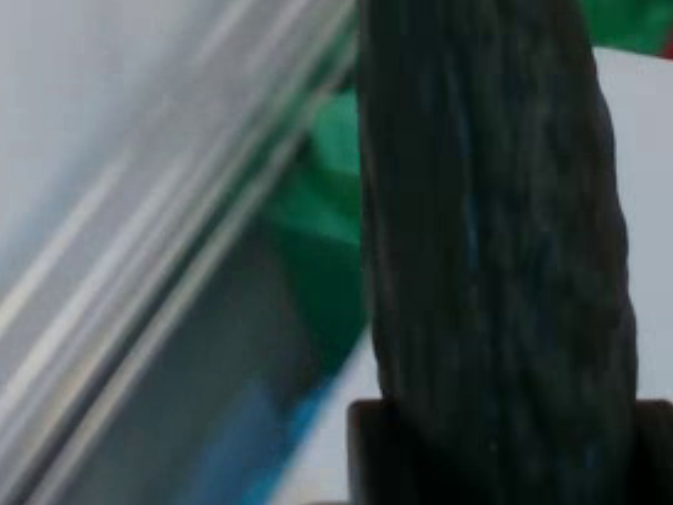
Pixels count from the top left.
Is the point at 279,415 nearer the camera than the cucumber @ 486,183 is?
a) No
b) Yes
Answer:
a)
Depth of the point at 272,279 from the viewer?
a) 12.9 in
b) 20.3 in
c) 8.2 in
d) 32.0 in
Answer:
d)
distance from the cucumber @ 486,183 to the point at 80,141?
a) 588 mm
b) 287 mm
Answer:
a)
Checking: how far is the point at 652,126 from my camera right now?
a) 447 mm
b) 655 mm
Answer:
b)
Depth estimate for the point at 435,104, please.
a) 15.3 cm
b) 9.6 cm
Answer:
a)
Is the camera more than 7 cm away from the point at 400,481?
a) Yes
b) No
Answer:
a)
